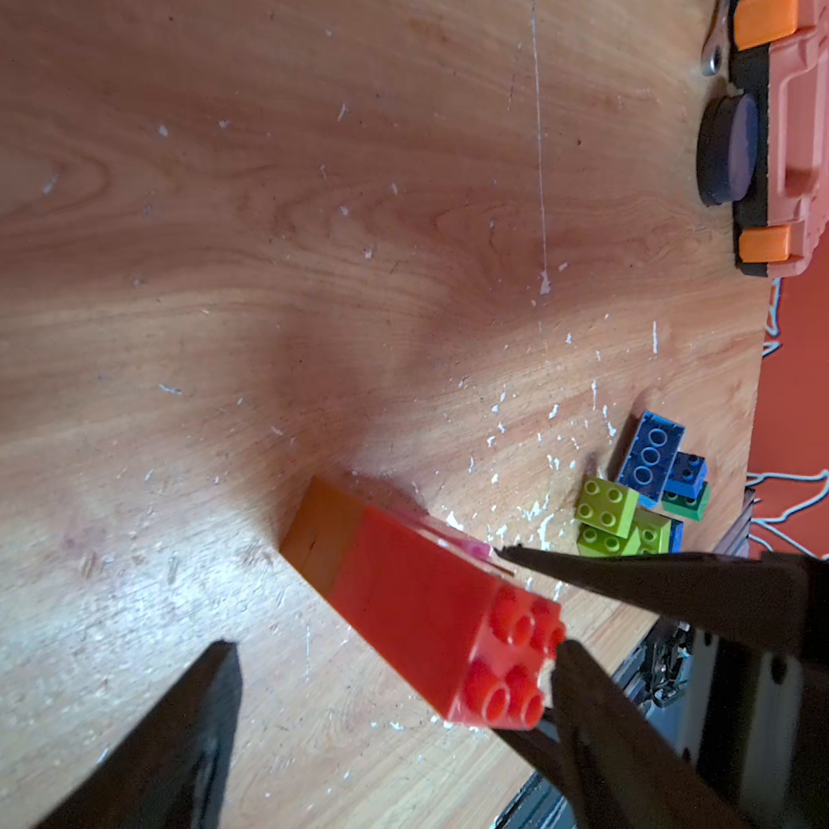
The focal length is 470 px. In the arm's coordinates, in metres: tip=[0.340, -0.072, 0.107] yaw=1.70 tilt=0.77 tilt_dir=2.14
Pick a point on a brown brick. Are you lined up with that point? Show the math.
Brown brick: at (322, 528)
Going straight down, the gripper lands at: (223, 522)
Gap right in the image ≈ 0.029 m
Gap up in the image ≈ -0.006 m
Image right, in the arm's axes = (cos(yaw), sin(yaw)) = (cos(1.70), sin(1.70)) = (-0.129, 0.992)
Image up, in the arm's axes = (-sin(yaw), cos(yaw)) = (-0.992, -0.129)
Move = gap right × image right + gap up × image up = 0.029 × (-0.129, 0.992) + (-0.006) × (-0.992, -0.129) = (0.002, 0.030) m
Target = tip + move = (0.340, -0.072) + (0.002, 0.030) = (0.342, -0.042) m
Length of the move = √(0.002² + 0.030²) = 0.030 m
Lined up (within 0.02 m)? 0.030 ≥ 0.02, so no
